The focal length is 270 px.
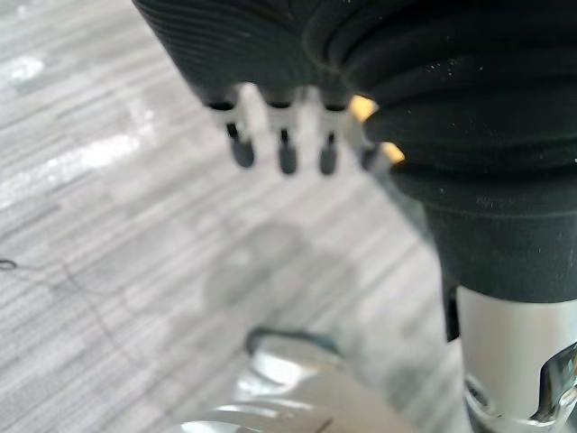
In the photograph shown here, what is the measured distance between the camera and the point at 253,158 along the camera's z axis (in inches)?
7.79

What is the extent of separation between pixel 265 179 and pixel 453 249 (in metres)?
0.573

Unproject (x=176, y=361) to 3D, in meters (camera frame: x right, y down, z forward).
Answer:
(-0.218, 0.243, 0.497)

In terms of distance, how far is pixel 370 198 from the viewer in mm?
652

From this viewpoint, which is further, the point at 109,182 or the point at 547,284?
the point at 109,182

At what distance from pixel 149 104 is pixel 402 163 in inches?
28.30

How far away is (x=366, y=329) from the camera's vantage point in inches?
22.16

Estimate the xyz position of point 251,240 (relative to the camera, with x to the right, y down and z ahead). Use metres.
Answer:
(-0.096, 0.030, 0.579)

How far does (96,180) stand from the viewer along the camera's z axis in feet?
1.843

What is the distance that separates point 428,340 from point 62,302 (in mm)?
704

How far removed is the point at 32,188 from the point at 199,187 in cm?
31.3

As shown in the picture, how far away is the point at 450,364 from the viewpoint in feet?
1.868

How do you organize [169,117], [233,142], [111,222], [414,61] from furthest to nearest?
[169,117]
[111,222]
[233,142]
[414,61]

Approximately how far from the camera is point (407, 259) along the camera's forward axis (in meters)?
0.622

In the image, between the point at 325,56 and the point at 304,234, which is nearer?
the point at 325,56

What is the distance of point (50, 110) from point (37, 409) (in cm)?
57.7

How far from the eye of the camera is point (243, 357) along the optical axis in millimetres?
516

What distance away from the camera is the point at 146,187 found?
22.65 inches

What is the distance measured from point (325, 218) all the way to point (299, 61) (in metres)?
0.540

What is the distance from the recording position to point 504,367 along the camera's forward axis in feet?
0.270

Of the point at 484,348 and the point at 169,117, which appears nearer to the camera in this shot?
the point at 484,348

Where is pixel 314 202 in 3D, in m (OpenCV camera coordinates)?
(0.038, -0.054, 0.626)

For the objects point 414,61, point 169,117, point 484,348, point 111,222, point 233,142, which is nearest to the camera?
point 414,61
